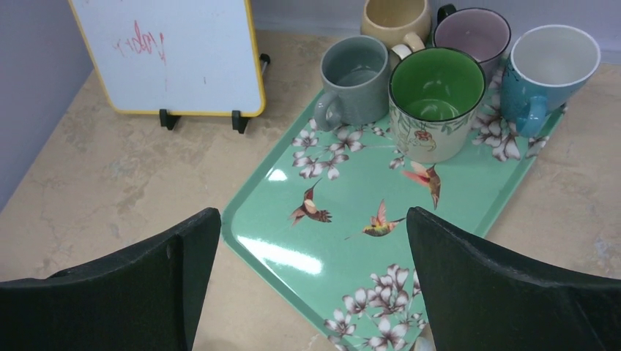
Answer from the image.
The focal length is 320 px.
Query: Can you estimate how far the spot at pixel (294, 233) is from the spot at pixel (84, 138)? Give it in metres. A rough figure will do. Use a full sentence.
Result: The straight-line distance between the spot at pixel (84, 138) and the spot at pixel (294, 233) is 0.50 m.
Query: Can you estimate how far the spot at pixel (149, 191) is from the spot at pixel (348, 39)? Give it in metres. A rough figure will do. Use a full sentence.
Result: The straight-line distance between the spot at pixel (348, 39) and the spot at pixel (149, 191) is 0.41 m.
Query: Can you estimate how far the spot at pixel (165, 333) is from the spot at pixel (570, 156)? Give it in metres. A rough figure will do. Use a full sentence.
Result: The straight-line distance between the spot at pixel (570, 156) and the spot at pixel (165, 333) is 0.48 m.
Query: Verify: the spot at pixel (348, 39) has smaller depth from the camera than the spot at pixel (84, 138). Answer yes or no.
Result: yes
